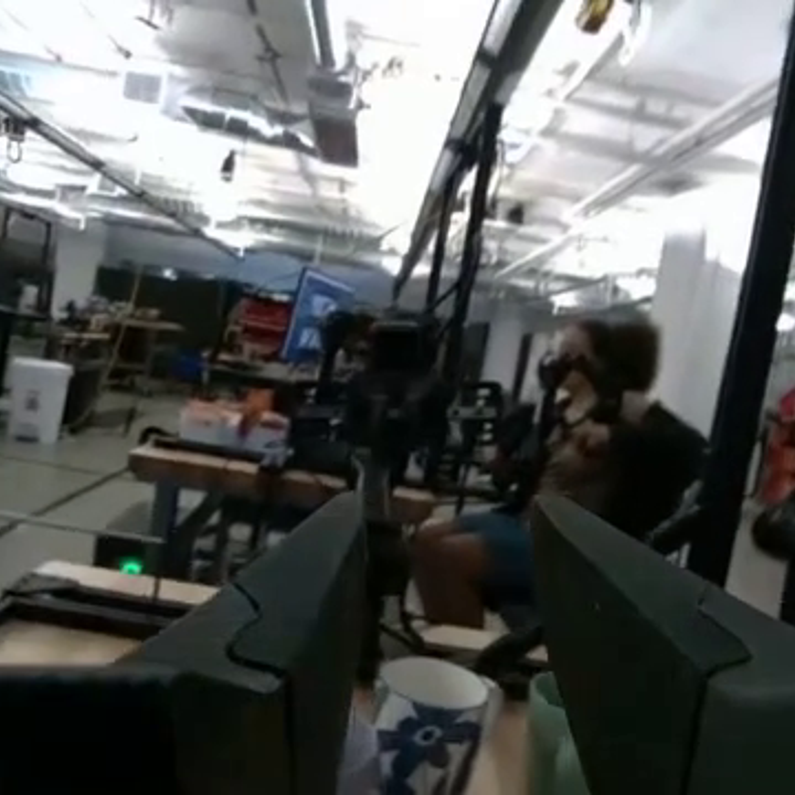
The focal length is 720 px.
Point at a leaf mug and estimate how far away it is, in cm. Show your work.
Position in the image: (425, 718)
Edge pixels: (376, 725), (486, 725)
Span in pixels = 486 − 376 = 110 px
True span ≈ 8.0 cm
Distance from the camera = focal length × true span / span in pixels = 720 × 8.0 / 110 = 52.4 cm
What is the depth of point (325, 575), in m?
0.077
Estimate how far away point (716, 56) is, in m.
3.280
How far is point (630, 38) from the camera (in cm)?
324.3
